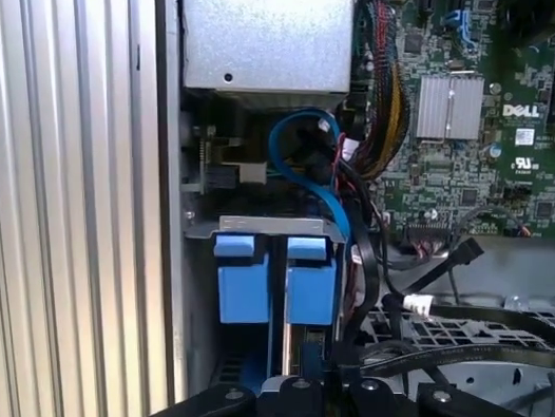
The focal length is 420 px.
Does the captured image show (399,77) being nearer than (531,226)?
Yes

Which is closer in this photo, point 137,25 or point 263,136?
point 263,136

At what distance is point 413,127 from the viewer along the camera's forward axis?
0.974 ft

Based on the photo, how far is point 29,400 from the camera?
0.37m

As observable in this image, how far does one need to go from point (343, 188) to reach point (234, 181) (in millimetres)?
70

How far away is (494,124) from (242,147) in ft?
0.61

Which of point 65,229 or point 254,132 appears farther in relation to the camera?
point 65,229

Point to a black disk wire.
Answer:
(502, 354)

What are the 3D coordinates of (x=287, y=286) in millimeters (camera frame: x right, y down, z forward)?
(4, 34, 179)

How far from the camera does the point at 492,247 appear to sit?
32.2 cm

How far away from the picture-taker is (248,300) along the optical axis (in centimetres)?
18.1

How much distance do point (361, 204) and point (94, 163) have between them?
217 millimetres

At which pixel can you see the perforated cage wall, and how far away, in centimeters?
(462, 329), 28.4 centimeters

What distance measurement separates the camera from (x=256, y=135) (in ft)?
0.80

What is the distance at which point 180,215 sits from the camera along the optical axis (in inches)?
6.61

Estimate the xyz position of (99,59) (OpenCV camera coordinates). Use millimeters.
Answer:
(-133, -111, 321)

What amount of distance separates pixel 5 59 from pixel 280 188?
0.24 meters

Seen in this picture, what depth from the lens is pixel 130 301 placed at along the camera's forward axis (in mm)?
348

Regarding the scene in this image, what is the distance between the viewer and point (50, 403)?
1.200 feet
